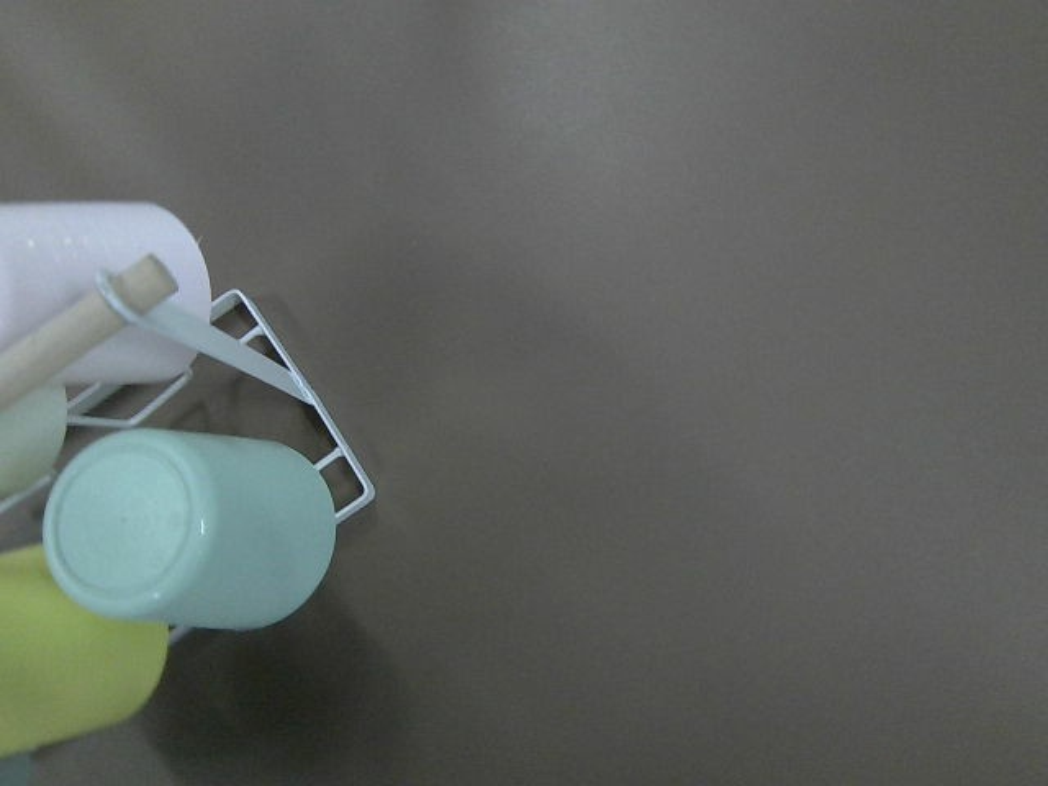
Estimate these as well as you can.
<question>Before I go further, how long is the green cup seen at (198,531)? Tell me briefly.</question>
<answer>I'd say 4.0in.</answer>
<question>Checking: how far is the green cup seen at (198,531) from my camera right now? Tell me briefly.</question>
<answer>Roughly 9.3in.</answer>
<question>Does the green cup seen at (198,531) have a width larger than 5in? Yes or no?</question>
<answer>No</answer>
